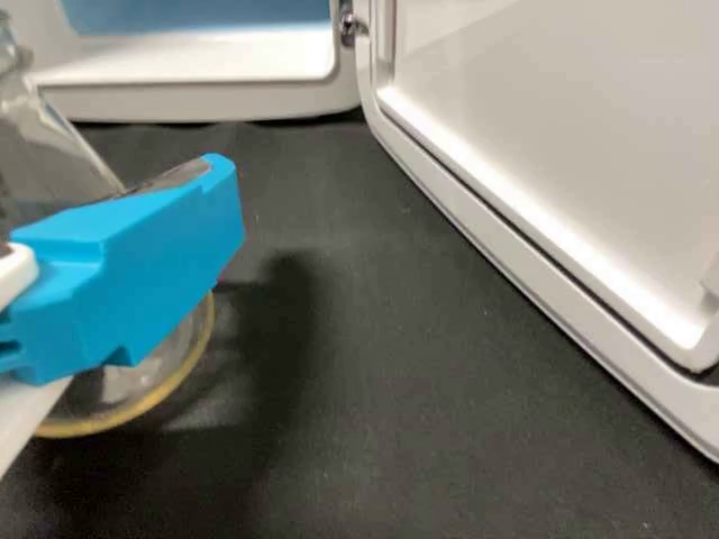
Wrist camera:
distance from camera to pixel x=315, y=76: 307 mm
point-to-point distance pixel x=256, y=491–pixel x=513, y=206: 129 mm
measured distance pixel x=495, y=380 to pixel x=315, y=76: 221 mm
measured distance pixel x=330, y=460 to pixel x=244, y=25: 340 mm
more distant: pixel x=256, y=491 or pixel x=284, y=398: pixel x=284, y=398
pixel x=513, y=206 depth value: 179 mm
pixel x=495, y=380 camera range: 176 mm
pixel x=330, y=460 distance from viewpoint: 156 mm
